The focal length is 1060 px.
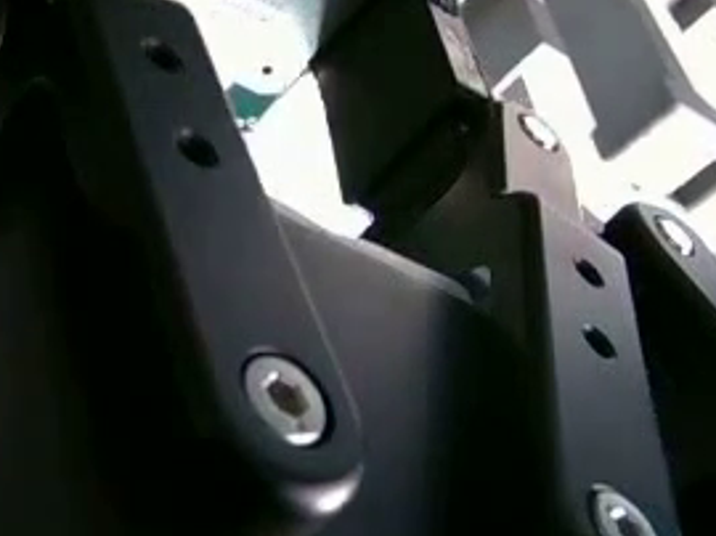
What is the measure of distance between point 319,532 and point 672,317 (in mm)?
69

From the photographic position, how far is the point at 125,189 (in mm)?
77

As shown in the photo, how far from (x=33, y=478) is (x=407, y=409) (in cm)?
3.4

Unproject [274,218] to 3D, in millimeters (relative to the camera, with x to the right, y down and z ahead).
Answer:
(-7, -4, 84)

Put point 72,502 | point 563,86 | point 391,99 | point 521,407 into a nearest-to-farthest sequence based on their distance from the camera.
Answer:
point 72,502 < point 521,407 < point 391,99 < point 563,86

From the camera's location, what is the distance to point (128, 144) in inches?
3.12

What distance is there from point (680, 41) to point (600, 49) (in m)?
0.13

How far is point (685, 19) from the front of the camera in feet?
1.52

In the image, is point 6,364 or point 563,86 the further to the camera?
point 563,86

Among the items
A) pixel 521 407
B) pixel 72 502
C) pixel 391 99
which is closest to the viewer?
pixel 72 502

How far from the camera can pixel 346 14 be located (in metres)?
0.16

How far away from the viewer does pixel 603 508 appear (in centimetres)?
8.6

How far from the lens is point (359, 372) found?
0.09 m

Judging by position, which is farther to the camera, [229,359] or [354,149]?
[354,149]

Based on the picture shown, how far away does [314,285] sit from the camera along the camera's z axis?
9.4 centimetres

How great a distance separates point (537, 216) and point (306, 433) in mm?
51

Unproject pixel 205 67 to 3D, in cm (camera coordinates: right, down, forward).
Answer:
(-1.4, -1.8, 9.3)

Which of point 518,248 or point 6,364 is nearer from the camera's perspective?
point 6,364

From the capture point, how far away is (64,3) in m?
0.09

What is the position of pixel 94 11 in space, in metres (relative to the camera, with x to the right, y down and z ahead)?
(-0.023, -0.022, 0.088)

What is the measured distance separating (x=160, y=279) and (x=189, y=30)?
1.32 inches

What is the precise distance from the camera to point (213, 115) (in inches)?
3.50
